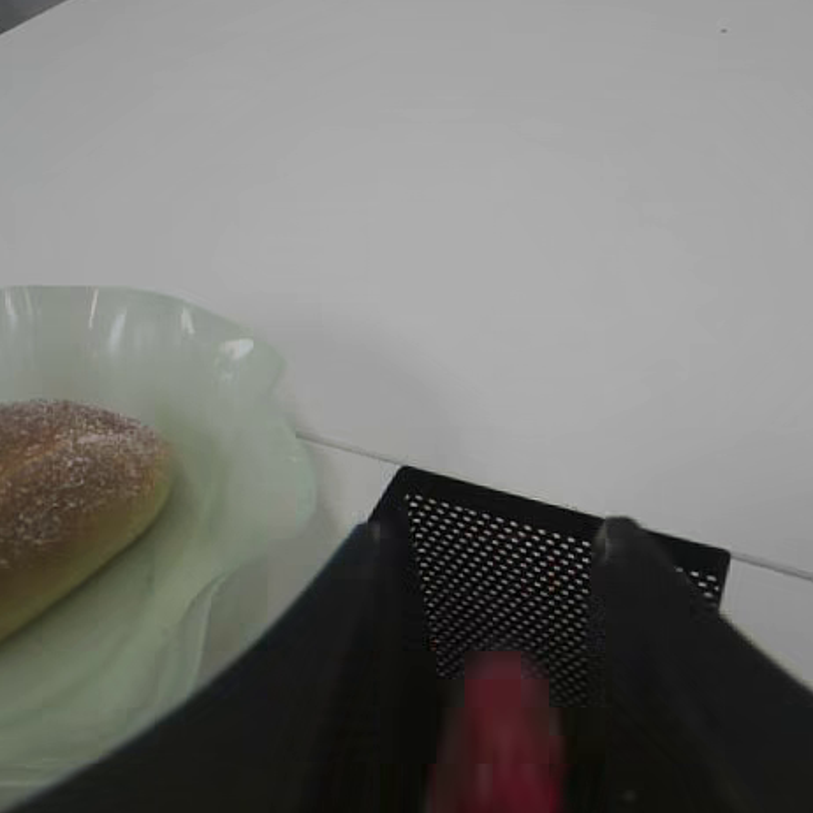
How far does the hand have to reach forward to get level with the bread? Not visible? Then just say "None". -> 5.0 in
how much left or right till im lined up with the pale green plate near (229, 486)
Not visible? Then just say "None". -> Left: 3.6 in
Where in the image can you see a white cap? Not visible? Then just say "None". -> None
